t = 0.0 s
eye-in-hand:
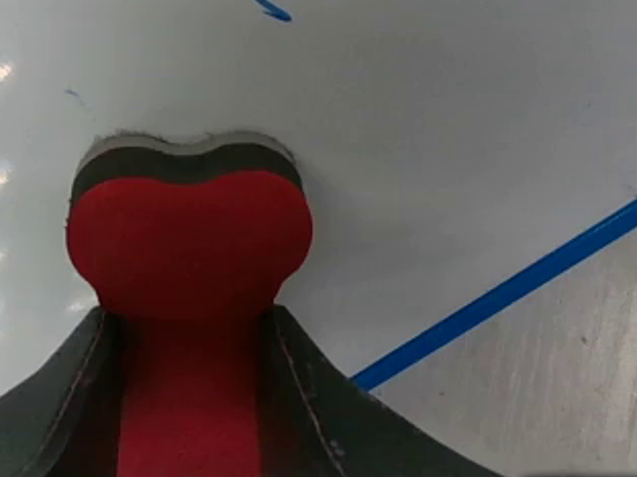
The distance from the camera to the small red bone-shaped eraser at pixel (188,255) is 13.1 cm.
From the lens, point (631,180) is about 16.4 cm away.
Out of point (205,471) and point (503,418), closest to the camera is point (205,471).
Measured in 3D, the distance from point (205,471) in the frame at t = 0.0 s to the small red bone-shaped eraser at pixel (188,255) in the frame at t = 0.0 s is 5.2 cm.
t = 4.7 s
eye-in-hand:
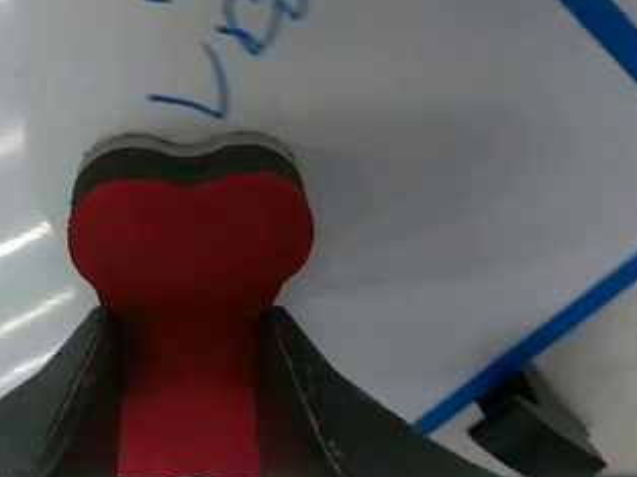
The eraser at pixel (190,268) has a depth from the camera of 13.6 cm.
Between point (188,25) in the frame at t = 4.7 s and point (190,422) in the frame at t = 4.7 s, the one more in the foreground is point (188,25) in the frame at t = 4.7 s.
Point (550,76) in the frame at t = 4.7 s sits 13.9 cm from the camera.
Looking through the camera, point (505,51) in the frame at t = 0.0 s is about 14.7 cm away.
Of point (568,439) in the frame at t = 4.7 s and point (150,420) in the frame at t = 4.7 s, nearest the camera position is point (150,420) in the frame at t = 4.7 s.
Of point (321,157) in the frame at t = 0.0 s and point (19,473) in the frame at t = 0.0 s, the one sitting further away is point (321,157) in the frame at t = 0.0 s.
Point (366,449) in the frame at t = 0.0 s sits 8.6 cm from the camera.
